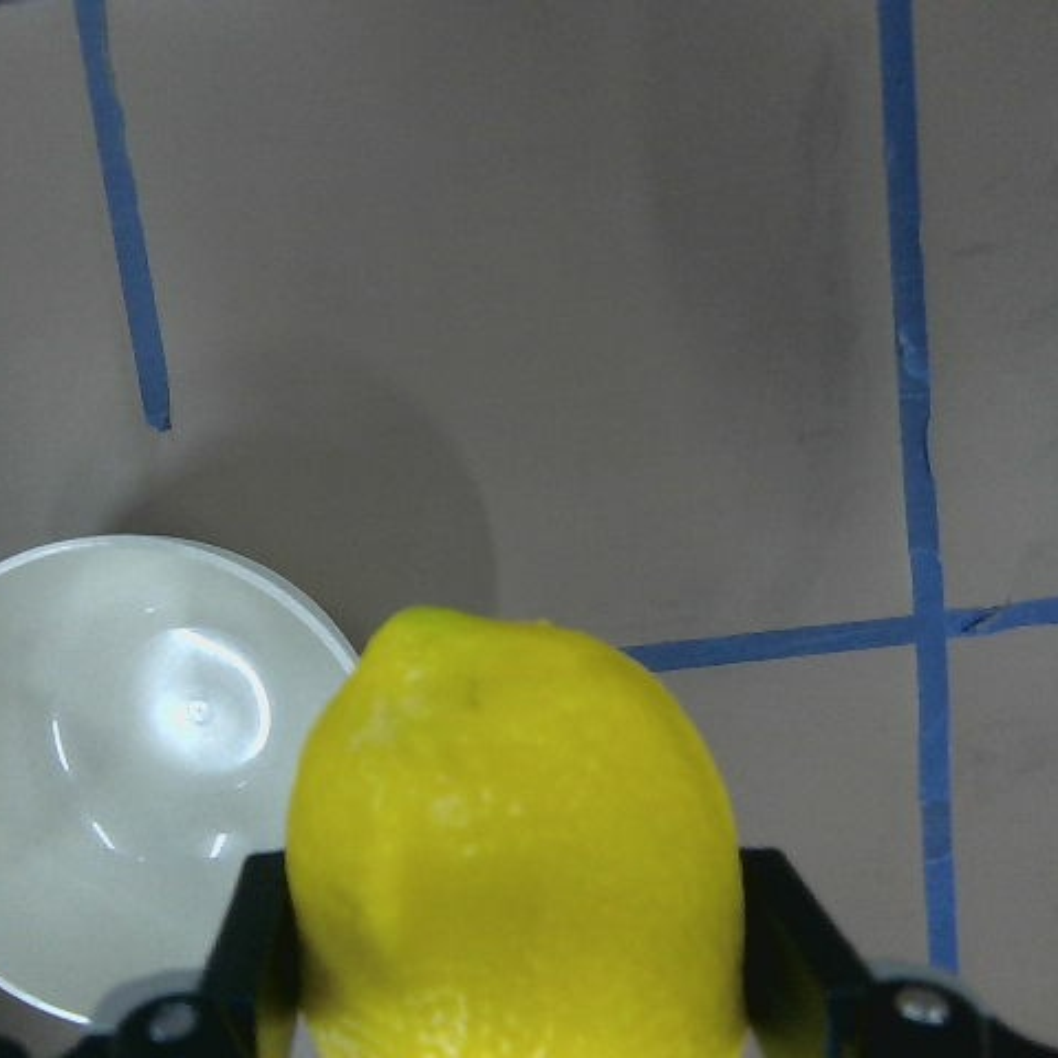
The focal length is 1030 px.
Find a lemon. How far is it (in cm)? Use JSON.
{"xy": [512, 858], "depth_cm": 12.7}
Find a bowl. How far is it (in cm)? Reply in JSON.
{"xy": [95, 717], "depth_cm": 35.9}
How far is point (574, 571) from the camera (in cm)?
34.4
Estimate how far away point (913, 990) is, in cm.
10.9
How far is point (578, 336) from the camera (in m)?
0.329
